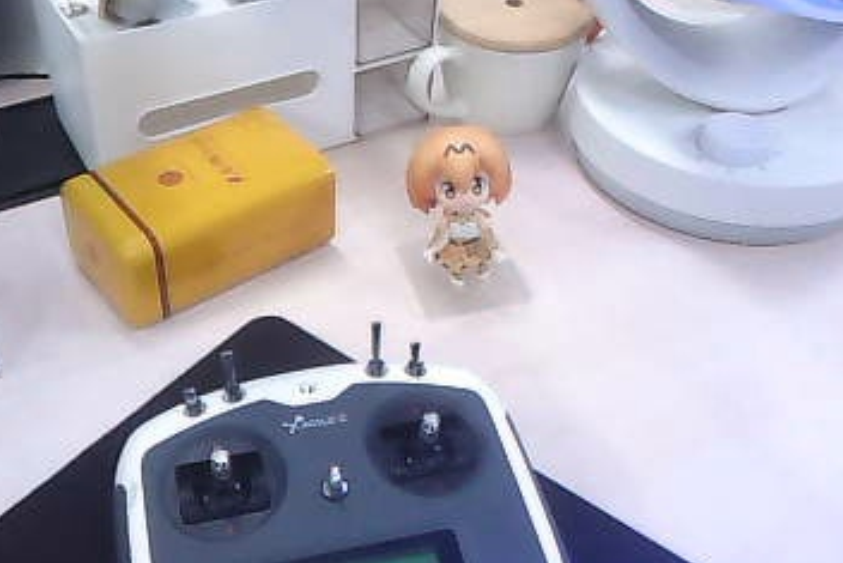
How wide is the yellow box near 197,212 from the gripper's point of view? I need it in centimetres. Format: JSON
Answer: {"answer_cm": 9.2}
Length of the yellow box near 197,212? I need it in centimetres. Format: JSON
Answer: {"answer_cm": 15.3}
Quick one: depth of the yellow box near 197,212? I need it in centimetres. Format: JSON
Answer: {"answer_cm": 58.4}
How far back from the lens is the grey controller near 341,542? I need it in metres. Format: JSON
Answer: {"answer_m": 0.431}
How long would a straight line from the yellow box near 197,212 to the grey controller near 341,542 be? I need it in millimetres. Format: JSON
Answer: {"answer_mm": 217}
